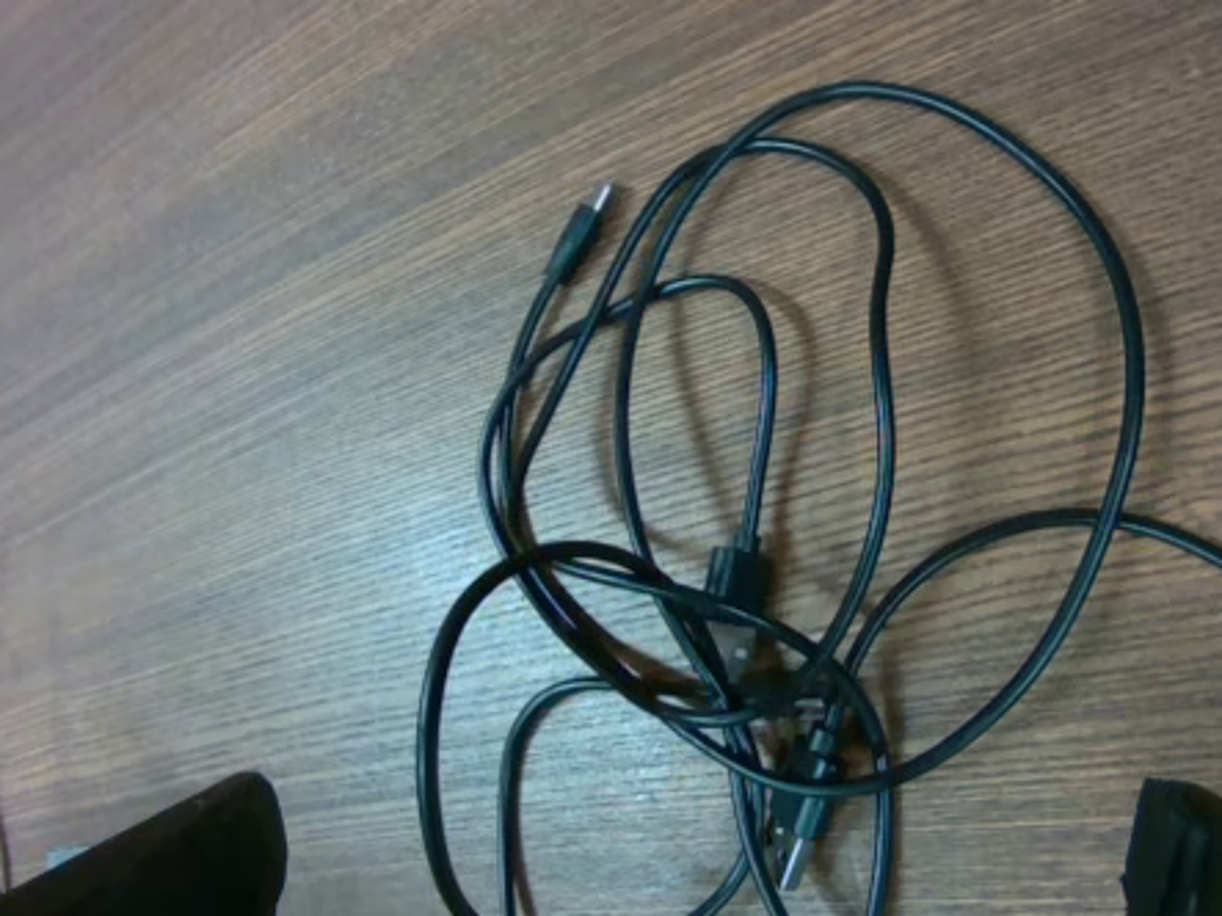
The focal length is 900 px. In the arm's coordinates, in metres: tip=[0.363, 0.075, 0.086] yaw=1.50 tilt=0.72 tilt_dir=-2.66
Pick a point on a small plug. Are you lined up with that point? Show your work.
Small plug: pixel (583, 224)
Spot straight below the gripper: (921, 736)
Offset right in the picture ~ -0.082 m
Offset up in the picture ~ 0.126 m
Picture right, in the arm's axes = (cos(yaw), sin(yaw)) = (cos(1.50), sin(1.50)) = (0.071, 0.997)
Picture up, in the arm's axes = (-sin(yaw), cos(yaw)) = (-0.997, 0.071)
Move = offset right * picture right + offset up * picture up = -0.082 * (0.071, 0.997) + 0.126 * (-0.997, 0.071) = (-0.131, -0.073) m
Goal = tip + move = (0.363, 0.075) + (-0.131, -0.073) = (0.232, 0.002) m
Length of the move = sqrt((-0.131)**2 + (-0.073)**2) = 0.150 m
Lined up (within 0.02 m)? 0.150 >= 0.02, so no
